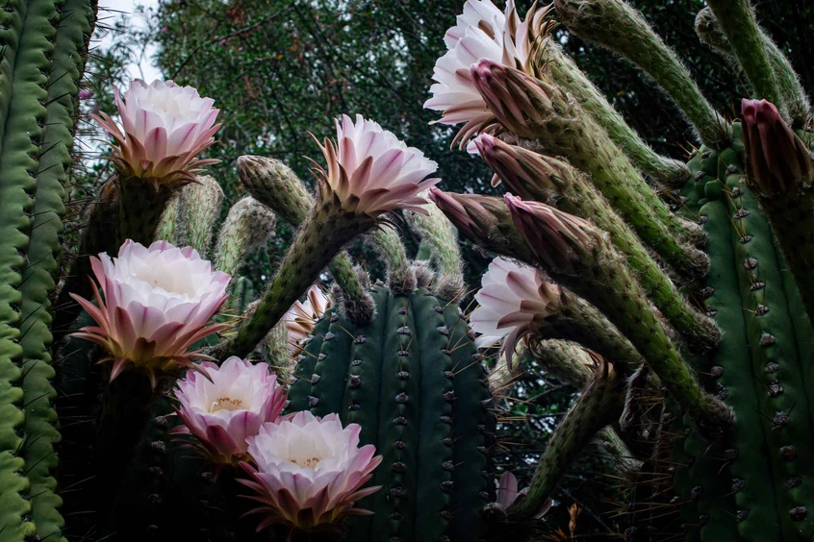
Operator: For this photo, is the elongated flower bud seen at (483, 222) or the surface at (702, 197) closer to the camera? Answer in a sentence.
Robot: The nearer one is the elongated flower bud seen at (483, 222).
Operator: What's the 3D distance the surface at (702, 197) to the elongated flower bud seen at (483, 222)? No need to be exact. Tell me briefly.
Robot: About 25 centimetres apart.
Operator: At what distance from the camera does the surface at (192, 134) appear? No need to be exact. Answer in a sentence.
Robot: That's 100 centimetres.
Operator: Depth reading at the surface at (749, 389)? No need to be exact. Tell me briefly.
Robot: Estimated at 95 centimetres.
